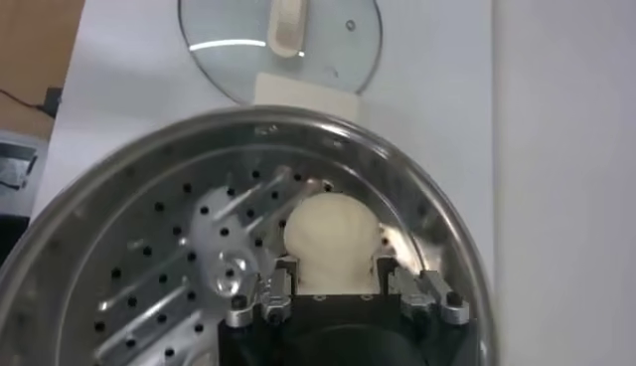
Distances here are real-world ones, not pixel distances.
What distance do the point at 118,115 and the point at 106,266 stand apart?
23.4 cm

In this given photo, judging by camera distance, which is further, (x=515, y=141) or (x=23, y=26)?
(x=23, y=26)

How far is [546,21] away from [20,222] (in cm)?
110.6

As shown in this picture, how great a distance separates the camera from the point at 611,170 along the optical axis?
1.203ft

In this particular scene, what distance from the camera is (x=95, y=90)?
394 millimetres

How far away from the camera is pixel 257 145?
25.8 cm

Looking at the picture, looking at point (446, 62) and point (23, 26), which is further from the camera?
point (23, 26)

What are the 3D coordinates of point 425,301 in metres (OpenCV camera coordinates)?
(0.050, 0.053, 0.154)

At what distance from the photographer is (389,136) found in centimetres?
46.5

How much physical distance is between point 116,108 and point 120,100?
11 mm

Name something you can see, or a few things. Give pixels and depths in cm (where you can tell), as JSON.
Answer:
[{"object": "cream-white baozi", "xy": [331, 231]}, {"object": "wall", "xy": [437, 239], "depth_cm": 24.5}]

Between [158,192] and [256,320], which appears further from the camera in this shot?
[158,192]

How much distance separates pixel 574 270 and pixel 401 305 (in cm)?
36.4

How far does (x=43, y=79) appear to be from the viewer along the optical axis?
1028 mm

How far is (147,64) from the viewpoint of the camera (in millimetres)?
412

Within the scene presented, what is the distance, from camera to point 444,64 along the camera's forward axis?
504 mm

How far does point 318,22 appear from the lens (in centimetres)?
47.0

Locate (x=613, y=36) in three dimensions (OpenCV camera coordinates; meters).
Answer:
(0.339, -0.177, 0.376)
